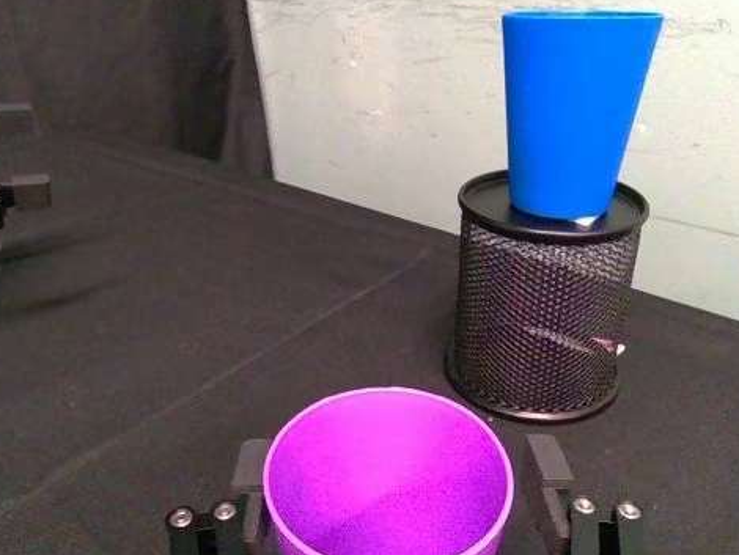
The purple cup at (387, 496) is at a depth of 17.0 cm.
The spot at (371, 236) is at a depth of 49.8 cm.
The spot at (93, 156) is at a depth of 71.0 cm.
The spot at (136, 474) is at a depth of 26.7 cm.
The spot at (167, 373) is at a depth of 33.3 cm.
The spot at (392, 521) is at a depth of 17.2 cm.
